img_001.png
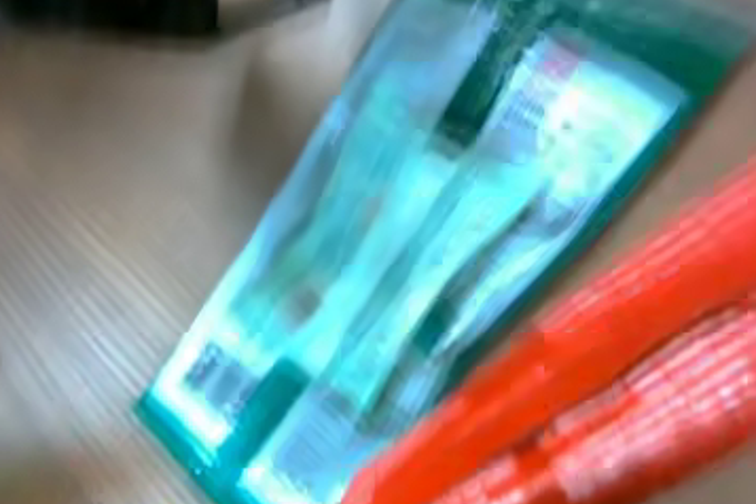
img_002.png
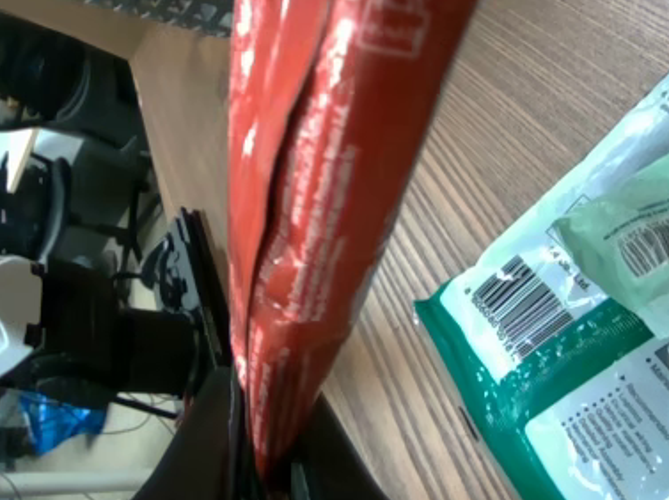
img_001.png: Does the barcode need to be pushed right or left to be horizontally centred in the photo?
Right.

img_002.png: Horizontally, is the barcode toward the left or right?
Right.

